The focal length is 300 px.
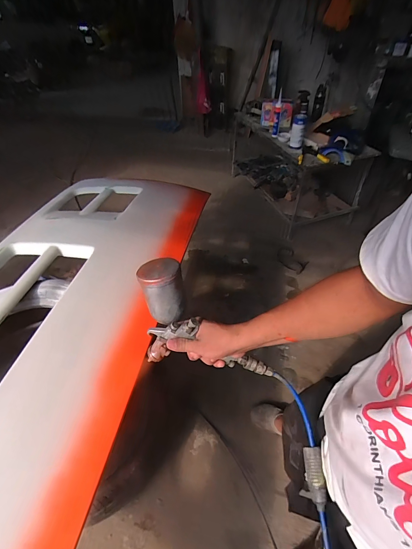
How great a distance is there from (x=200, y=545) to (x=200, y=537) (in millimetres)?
21

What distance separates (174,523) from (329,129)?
2339 millimetres

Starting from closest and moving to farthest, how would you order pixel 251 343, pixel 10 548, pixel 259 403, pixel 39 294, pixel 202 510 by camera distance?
pixel 251 343 < pixel 10 548 < pixel 39 294 < pixel 202 510 < pixel 259 403

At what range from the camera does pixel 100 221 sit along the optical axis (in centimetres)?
119.4

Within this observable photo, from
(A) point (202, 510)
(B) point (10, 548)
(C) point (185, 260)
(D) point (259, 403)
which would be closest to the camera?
(B) point (10, 548)

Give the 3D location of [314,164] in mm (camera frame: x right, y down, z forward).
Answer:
(703, -708, 1903)

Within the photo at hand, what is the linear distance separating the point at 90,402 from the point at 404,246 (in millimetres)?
726

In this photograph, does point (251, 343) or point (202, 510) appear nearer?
point (251, 343)

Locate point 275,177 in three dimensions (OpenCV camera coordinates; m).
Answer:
(0.589, -0.823, 2.514)

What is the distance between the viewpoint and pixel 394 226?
0.33m

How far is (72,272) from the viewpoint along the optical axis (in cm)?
214.0

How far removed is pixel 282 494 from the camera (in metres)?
1.10

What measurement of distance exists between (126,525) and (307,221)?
196.9 centimetres

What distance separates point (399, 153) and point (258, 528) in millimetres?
2166

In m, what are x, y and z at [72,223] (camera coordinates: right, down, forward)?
(-0.522, -0.200, 1.174)

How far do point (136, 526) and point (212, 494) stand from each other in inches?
11.47

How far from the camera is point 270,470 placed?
1.15 meters

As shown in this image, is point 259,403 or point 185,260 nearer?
point 259,403

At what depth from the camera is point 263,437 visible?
4.050 feet

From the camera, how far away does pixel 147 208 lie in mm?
1244

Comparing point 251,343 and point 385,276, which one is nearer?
point 385,276

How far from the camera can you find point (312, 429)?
20.29 inches

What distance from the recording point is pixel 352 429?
356 millimetres
